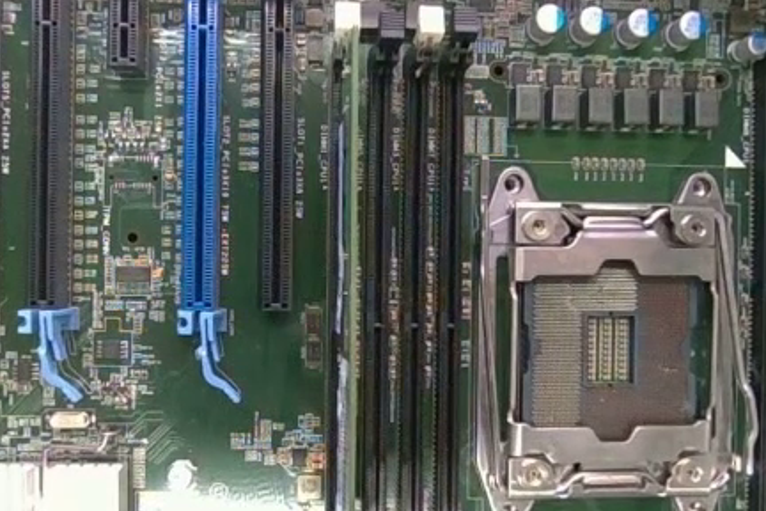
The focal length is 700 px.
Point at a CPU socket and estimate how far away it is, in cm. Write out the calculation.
Pixel: (610, 364)
Opposite edges: (612, 205), (617, 496)
Apparent span = sqrt((617 - 612)**2 + (496 - 205)**2) = 291 px
Actual span ~ 8.3 cm
Distance = focal length * actual span / apparent span = 700 * 8.3 / 291 = 20.0 cm
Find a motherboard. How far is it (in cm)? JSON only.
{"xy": [240, 210], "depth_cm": 19.6}
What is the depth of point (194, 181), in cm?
18.7
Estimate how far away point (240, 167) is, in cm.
19.6
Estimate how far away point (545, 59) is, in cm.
20.0
